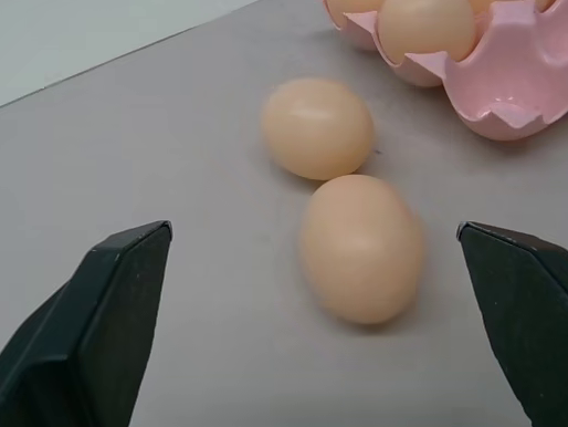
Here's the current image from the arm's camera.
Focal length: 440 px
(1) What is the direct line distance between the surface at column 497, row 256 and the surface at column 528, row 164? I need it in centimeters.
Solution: 9.8
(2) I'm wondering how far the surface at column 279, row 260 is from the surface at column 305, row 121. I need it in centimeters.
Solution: 5.3
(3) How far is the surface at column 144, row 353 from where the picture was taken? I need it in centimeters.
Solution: 8.2
